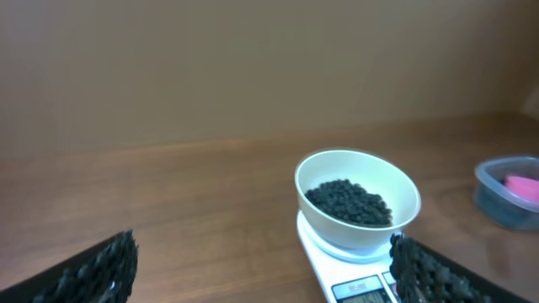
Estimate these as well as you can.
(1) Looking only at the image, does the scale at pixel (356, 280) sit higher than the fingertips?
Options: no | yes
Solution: no
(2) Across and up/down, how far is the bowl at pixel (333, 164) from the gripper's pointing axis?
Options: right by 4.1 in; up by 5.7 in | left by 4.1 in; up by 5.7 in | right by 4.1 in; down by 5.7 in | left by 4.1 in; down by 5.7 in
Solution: right by 4.1 in; down by 5.7 in
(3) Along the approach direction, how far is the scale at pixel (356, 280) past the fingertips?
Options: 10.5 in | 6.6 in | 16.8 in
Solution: 6.6 in
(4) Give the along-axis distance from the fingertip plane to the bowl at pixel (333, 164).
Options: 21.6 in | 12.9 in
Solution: 12.9 in
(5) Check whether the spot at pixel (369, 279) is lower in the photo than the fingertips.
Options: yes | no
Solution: yes
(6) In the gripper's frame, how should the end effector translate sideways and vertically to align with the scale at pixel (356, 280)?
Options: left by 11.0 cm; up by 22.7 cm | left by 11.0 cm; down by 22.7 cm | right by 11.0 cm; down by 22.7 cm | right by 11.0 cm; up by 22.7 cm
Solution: right by 11.0 cm; down by 22.7 cm
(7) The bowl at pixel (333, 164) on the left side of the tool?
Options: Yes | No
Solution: No
